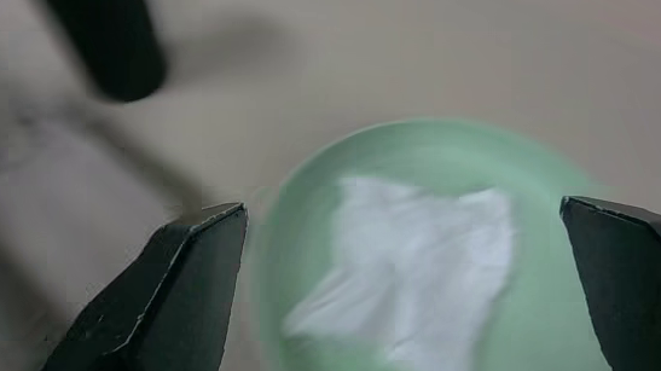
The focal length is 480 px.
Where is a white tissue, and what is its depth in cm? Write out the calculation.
Pixel: (422, 260)
Opposite edges: (334, 239), (493, 302)
Apparent size = √((493 - 334)² + (302 - 239)²) = 171 px
True size ≈ 8.8 cm
Depth = focal length · true size / apparent size = 480 · 8.8 / 171 = 24.7 cm
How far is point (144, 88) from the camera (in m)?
0.340
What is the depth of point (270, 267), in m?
0.243
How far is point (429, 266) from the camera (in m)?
0.247
